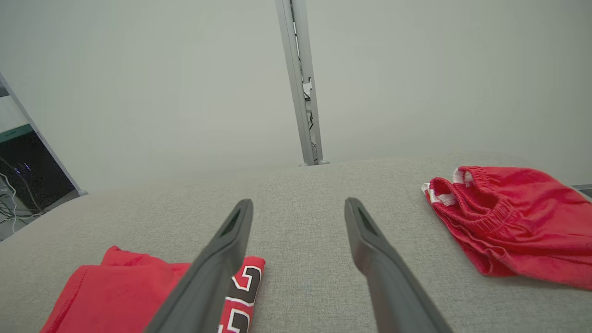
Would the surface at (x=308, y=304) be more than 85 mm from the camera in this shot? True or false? true
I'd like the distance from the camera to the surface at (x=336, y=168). about 435 mm
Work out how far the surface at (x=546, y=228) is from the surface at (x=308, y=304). about 237 mm
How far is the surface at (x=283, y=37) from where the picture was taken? about 585 mm
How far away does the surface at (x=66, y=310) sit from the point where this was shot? about 207 mm
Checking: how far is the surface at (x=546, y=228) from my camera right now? about 205 mm
